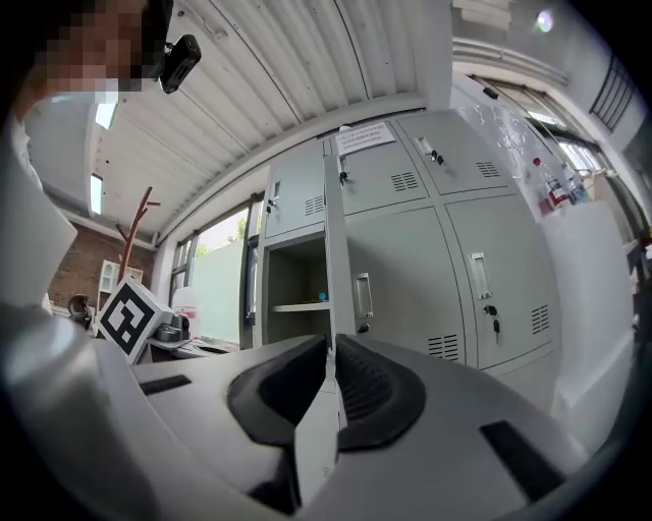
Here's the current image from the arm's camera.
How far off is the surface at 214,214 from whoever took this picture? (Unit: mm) 2066 millimetres
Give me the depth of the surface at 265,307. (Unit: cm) 48 centimetres
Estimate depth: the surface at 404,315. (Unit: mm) 313 millimetres
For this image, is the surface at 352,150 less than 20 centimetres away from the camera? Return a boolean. False
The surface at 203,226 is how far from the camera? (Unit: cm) 231 centimetres
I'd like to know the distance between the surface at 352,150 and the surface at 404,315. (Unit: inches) 22 inches
